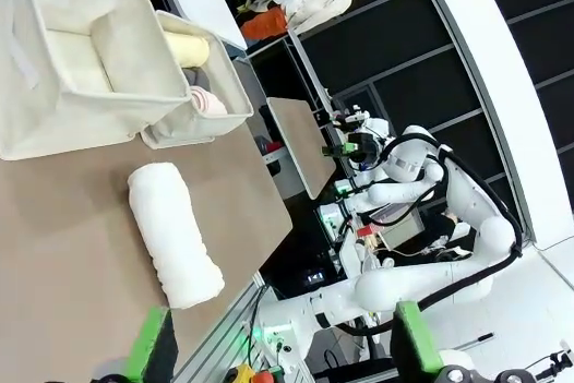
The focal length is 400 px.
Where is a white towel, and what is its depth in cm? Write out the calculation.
Pixel: (175, 232)
Edges: (145, 165), (200, 302)
Size in pixels = √((200 − 145)² + (302 − 165)²) = 148 px
Actual size ≈ 20.2 cm
Distance from the camera = focal length × actual size ÷ size in pixels = 400 × 20.2 ÷ 148 = 54.6 cm
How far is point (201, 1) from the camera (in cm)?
121.9
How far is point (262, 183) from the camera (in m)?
1.095
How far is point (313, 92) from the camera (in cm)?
417.6
